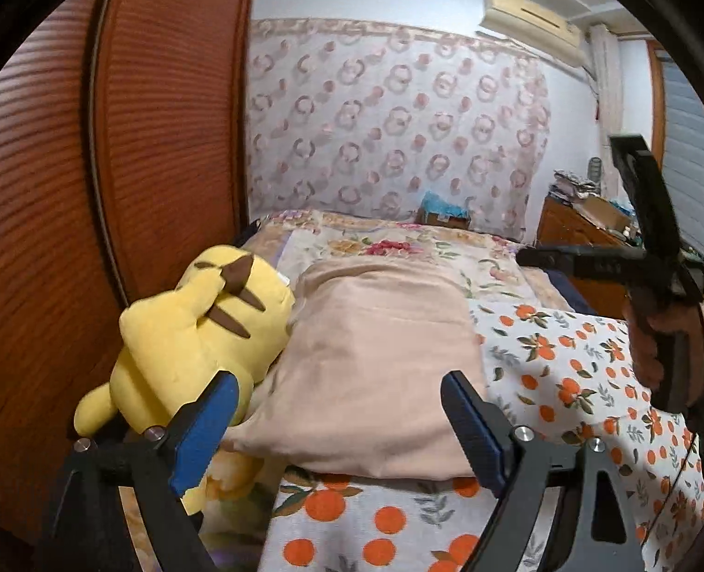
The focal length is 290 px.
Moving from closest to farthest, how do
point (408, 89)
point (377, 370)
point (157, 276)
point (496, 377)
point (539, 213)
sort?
point (377, 370) < point (496, 377) < point (157, 276) < point (408, 89) < point (539, 213)

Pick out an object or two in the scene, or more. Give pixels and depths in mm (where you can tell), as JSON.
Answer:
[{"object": "yellow plush toy", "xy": [192, 337], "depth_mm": 348}, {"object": "wooden dresser", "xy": [573, 234], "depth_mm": 1572}, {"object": "air conditioner", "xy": [531, 17]}, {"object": "plain beige pillow", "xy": [373, 369], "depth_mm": 216}]

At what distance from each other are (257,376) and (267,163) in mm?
1852

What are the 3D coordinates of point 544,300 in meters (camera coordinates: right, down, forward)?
(0.723, 0.044, 0.902)

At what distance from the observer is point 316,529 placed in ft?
0.443

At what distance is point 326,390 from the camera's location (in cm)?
20.3

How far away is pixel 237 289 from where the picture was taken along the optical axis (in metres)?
0.464

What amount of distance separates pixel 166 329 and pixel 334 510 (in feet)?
1.003

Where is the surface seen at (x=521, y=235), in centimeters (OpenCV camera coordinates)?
(139.9, -42.8, 204.0)

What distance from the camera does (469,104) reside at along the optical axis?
1624 mm

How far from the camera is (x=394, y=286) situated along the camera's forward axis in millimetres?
294

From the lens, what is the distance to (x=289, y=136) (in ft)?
5.982

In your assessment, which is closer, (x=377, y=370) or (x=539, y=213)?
(x=377, y=370)

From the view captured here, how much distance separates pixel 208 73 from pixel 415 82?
4.847 ft

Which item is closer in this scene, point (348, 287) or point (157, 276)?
point (348, 287)

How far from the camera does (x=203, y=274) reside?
41.6cm

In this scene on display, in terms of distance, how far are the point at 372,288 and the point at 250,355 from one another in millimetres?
279

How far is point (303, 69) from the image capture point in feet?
5.138
